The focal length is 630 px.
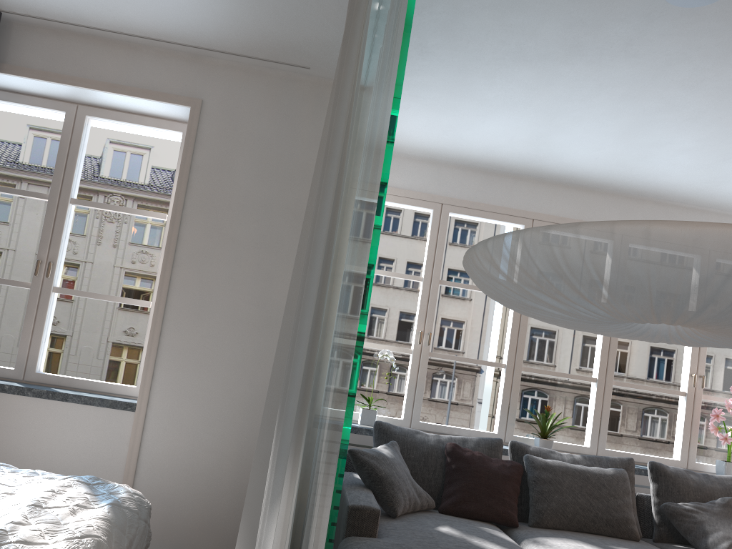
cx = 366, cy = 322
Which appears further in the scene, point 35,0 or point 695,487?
point 695,487

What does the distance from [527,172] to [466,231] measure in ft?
184

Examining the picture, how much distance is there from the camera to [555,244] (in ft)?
5.93

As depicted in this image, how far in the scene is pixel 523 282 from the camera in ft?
6.69

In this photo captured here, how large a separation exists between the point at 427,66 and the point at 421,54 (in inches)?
4.7

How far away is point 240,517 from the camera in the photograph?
3422 mm

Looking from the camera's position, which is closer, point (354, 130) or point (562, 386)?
point (354, 130)

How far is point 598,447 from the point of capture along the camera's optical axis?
15.0ft

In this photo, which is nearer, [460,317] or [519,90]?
[519,90]

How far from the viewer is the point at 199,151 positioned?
3555mm

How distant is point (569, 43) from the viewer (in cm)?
291

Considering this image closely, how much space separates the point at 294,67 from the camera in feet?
11.6

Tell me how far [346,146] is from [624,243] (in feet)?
2.78

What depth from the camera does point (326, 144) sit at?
1.83 meters

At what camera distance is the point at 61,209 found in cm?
369

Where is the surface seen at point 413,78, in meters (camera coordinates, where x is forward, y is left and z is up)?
(3.47, -0.26, 1.33)

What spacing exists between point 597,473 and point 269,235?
7.89ft

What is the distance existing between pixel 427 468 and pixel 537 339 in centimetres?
5199

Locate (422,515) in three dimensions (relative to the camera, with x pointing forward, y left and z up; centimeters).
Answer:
(345, -31, -105)

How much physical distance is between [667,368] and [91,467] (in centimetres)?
5214

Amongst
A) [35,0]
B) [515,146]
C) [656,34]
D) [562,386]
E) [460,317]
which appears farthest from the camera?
[460,317]

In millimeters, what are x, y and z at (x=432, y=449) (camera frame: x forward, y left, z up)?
(3818, -404, -773)

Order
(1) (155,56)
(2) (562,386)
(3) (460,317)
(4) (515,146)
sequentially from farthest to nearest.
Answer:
(3) (460,317), (2) (562,386), (4) (515,146), (1) (155,56)
